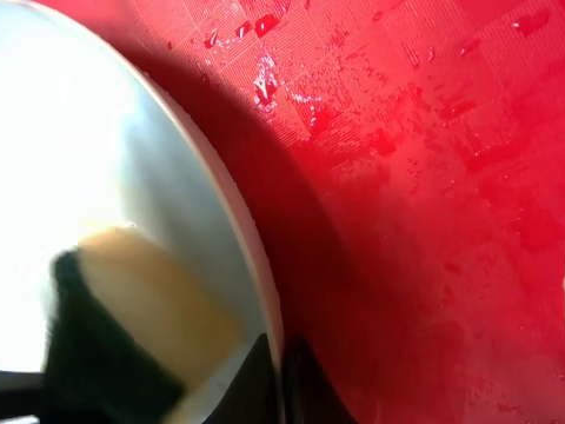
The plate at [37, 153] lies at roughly 122 mm from the camera.
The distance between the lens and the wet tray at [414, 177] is 81 mm.
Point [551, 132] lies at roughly 70 mm from the camera.
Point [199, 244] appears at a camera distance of 104 mm.
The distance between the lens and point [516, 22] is 69 mm.
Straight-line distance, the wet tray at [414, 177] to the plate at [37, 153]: 115 mm.
